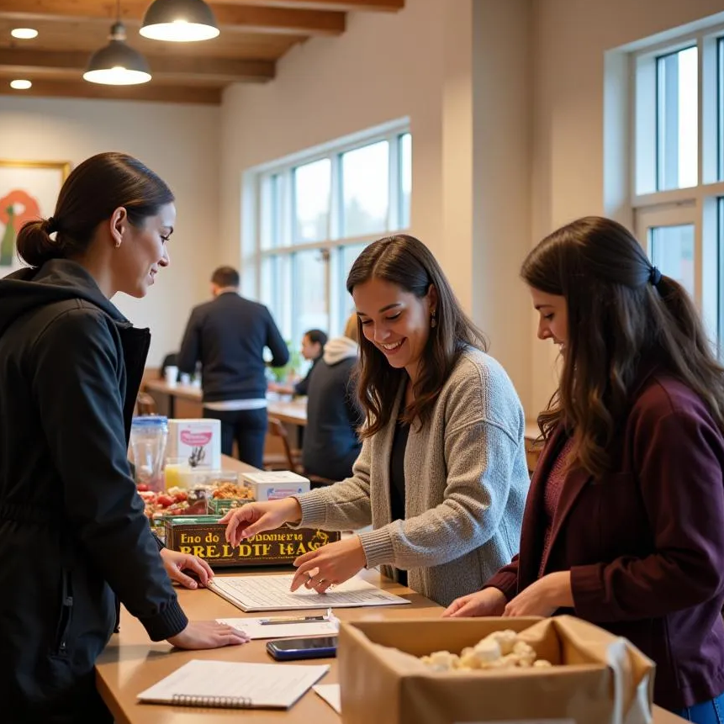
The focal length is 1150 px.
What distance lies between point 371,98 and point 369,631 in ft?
23.9

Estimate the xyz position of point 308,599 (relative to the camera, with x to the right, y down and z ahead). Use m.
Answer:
(-0.11, 0.47, 2.26)

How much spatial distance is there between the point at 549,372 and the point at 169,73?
522 cm

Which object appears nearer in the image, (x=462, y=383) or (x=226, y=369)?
(x=462, y=383)

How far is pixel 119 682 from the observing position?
1.68 meters

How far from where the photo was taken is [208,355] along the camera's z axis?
7526 millimetres

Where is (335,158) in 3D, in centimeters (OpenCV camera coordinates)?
(-22, -170, 960)

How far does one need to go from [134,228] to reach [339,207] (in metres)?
7.86

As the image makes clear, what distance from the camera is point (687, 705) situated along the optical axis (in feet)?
5.45

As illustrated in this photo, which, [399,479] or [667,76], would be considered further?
[667,76]

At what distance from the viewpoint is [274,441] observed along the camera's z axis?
8849 mm

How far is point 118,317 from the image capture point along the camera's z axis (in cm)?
180

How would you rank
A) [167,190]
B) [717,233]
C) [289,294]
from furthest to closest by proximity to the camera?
[289,294], [717,233], [167,190]

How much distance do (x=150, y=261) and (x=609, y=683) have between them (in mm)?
1057

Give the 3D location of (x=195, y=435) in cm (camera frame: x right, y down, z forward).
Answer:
(-61, 27, 416)

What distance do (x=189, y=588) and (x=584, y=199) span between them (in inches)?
170

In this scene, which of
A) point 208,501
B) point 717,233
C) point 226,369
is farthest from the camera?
point 226,369

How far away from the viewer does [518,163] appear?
6.62 meters

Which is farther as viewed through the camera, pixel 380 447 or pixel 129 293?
pixel 380 447

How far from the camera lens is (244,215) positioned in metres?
11.3

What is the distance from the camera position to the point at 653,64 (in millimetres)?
5970

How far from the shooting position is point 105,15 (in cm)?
807

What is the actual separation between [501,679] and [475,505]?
3.25 feet
